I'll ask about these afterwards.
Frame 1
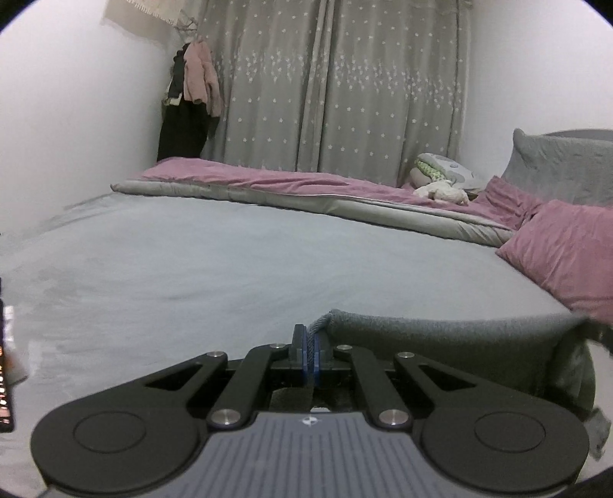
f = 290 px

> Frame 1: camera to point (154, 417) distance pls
5.5 cm.
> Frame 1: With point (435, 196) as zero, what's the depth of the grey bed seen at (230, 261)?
-58.2 cm.
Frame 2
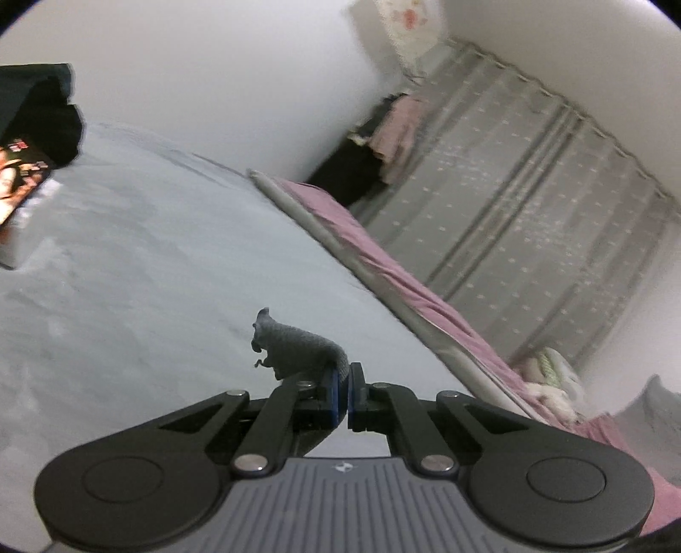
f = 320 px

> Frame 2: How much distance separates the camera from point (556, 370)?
168.6 cm.
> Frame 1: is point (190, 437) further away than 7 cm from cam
No.
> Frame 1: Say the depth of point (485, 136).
177.8 cm.
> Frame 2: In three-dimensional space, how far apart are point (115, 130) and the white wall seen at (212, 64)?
100.3 cm.
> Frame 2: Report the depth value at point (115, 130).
59.9 cm.
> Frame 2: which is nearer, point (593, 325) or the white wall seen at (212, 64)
The white wall seen at (212, 64).
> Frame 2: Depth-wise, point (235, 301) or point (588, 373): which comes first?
Point (235, 301).
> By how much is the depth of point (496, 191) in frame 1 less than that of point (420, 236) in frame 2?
108.1 cm.
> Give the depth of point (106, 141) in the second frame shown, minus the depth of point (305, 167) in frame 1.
-184.5 cm.
